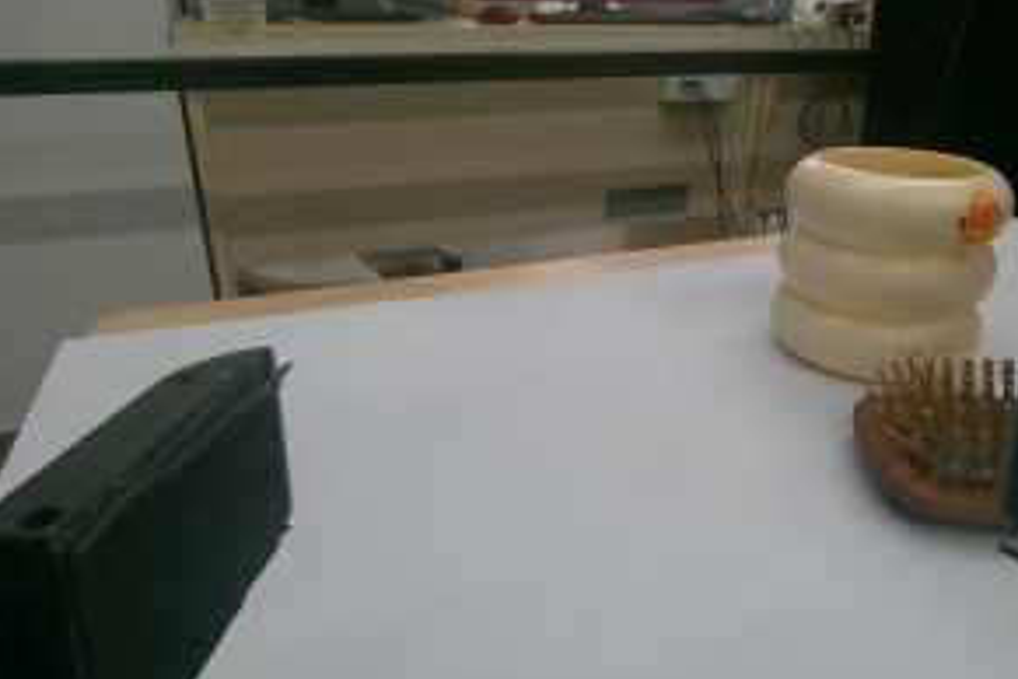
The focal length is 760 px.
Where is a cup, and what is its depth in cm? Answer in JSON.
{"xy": [890, 260], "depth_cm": 34.3}
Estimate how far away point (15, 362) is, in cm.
131.1
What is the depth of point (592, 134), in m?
1.601
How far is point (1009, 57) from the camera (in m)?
1.437
